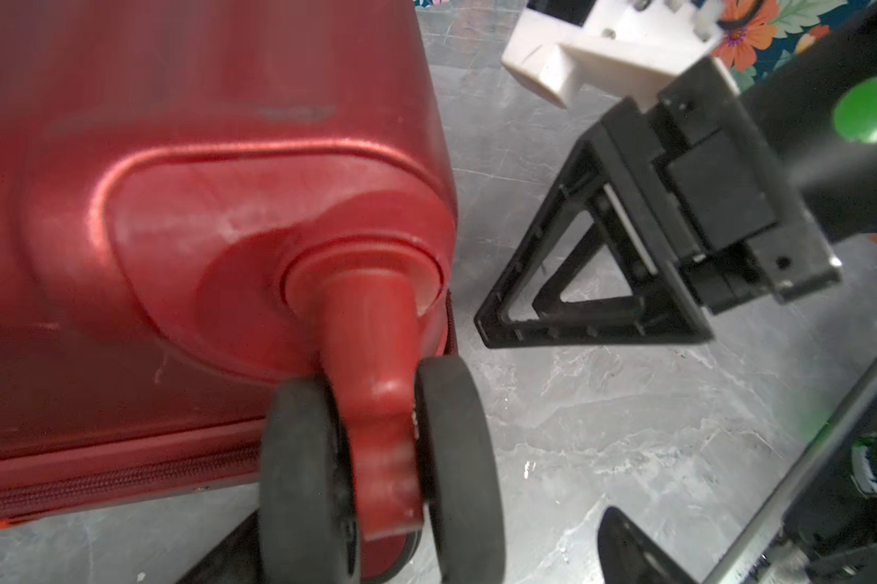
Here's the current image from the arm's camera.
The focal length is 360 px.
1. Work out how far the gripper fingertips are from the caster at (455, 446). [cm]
Approximately 3.5 centimetres
